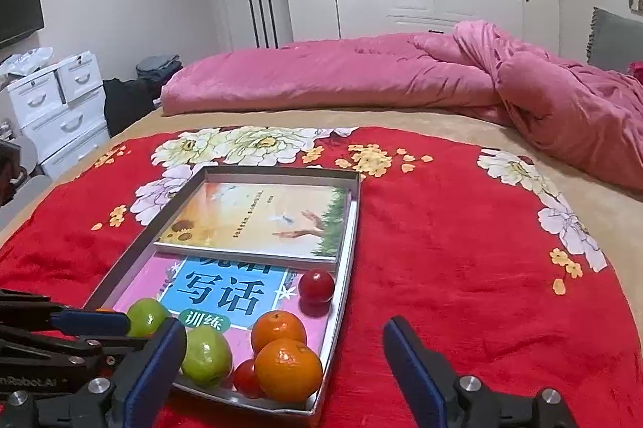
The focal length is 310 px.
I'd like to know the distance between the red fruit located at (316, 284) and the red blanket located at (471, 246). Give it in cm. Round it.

17 centimetres

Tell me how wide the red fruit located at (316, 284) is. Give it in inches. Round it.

1 inch

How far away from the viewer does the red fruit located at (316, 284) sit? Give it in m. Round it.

0.25 metres

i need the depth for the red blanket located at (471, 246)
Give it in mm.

279 millimetres

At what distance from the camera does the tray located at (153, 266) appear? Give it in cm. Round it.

32 centimetres

